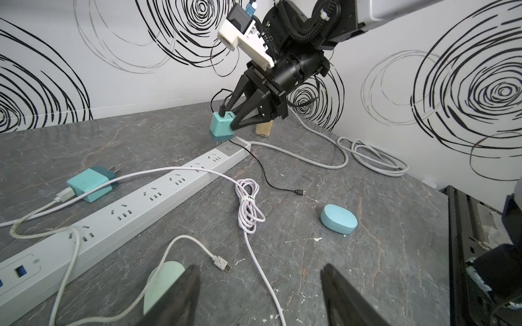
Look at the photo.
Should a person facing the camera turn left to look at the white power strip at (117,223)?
No.
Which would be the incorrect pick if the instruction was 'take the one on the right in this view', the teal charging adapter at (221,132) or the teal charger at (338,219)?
The teal charging adapter.
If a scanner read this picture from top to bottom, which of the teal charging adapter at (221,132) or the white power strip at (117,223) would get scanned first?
The teal charging adapter.
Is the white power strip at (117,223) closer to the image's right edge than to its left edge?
No.
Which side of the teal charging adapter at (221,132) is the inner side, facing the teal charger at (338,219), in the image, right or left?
Right.
